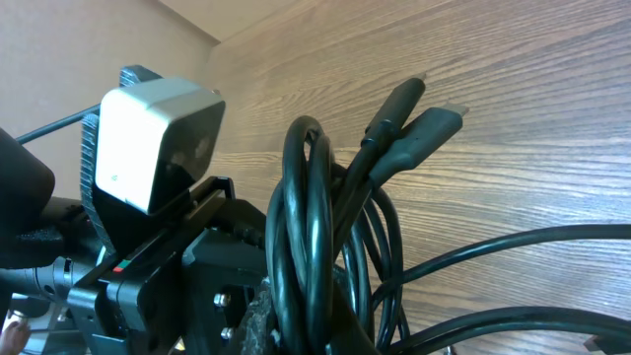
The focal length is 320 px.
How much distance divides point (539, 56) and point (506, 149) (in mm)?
108

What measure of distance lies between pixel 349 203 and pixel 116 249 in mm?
101

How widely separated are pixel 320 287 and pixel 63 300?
0.156 metres

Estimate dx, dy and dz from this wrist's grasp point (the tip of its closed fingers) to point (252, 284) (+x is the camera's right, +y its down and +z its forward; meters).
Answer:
(-0.024, 0.009, 0.034)

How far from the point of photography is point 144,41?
91.5 cm

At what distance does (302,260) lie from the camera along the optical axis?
6.4 cm

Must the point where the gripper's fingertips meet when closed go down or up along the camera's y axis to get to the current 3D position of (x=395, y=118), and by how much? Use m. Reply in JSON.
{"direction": "up", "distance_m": 0.052}

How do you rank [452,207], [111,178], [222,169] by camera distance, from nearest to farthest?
[111,178] < [452,207] < [222,169]

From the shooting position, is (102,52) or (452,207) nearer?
(452,207)

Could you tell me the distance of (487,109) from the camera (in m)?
0.365

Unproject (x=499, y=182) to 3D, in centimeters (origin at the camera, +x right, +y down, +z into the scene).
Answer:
(19.6, 0.8, 33.4)

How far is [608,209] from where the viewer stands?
0.269 m

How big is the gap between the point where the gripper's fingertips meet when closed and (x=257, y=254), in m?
0.044

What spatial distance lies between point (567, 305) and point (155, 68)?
3.419 feet

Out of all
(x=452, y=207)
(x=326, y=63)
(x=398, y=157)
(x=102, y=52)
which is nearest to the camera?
(x=398, y=157)

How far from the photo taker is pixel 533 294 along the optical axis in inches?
11.31

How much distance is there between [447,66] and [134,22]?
880 mm

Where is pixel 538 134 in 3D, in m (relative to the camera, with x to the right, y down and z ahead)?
(0.229, -0.042, 0.322)

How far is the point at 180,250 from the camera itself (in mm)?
128

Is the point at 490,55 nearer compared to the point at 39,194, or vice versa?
the point at 39,194

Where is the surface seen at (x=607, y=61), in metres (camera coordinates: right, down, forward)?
(0.279, -0.108, 0.300)

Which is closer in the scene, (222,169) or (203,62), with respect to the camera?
(222,169)

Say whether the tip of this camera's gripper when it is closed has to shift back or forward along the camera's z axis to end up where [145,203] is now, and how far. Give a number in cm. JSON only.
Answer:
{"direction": "forward", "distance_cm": 2.2}

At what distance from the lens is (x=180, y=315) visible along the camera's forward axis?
0.446 ft

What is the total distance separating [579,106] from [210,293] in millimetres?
364

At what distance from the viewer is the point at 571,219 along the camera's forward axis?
284 millimetres

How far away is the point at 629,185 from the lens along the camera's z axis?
265 millimetres
